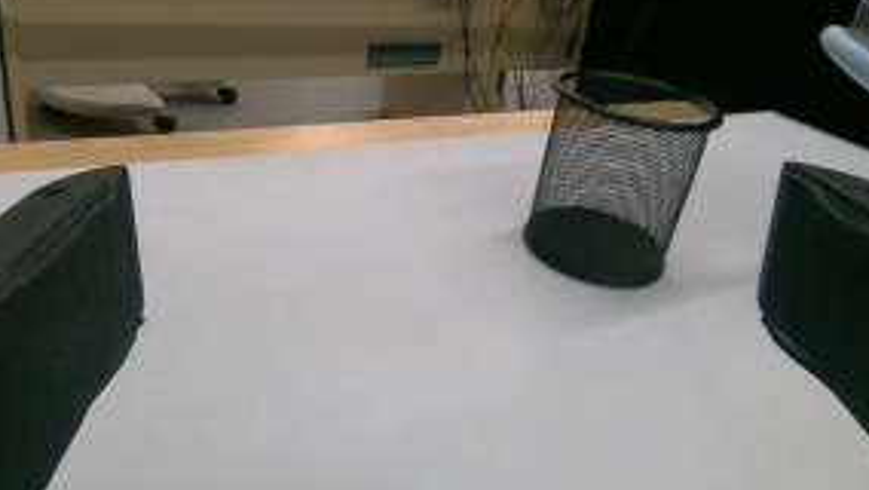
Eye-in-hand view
In this wrist photo, which way must the cup be shifted sideways to sit at the horizontal centre? Answer: left
Would the gripper, opening to 100 mm, be too small for the cup? Answer yes or no. Answer: no
